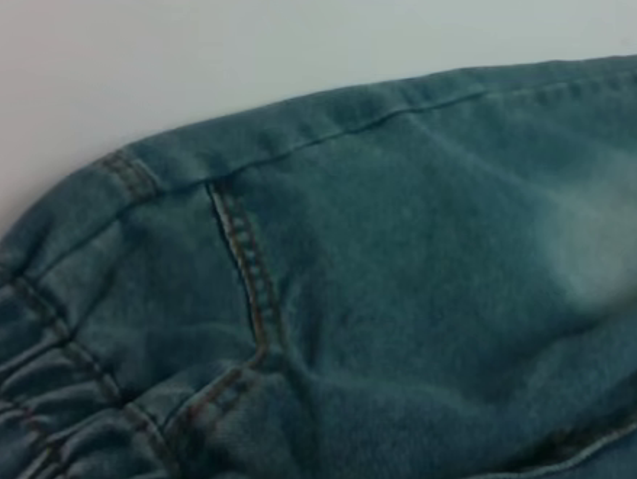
> Say how far the surface at (257,214) is from the waistband seen at (16,402). A rough figure will do. Don't use digits.
one hundred eleven millimetres
> Say how far the surface at (257,35) is from the surface at (541,351). A rough figure will do. Don't use digits.
one hundred seventy-two millimetres
> Say how far the surface at (274,379) is from the surface at (341,90). A rough figure will do. Don't use digits.
one hundred fifty-seven millimetres
> Say how far the surface at (298,447) is from the surface at (589,395). A rough figure will do. Don't use digits.
one hundred fourteen millimetres
> checking depth order, the waistband seen at (16,402) or the surface at (341,90) nearer the camera?
the waistband seen at (16,402)
> camera to the surface at (589,395) distance pls
A rough figure will do. Don't use digits.
three hundred millimetres
> I want to know how far the surface at (257,214) is from the camera. A rough figure will do. Don't use digits.
three hundred seven millimetres
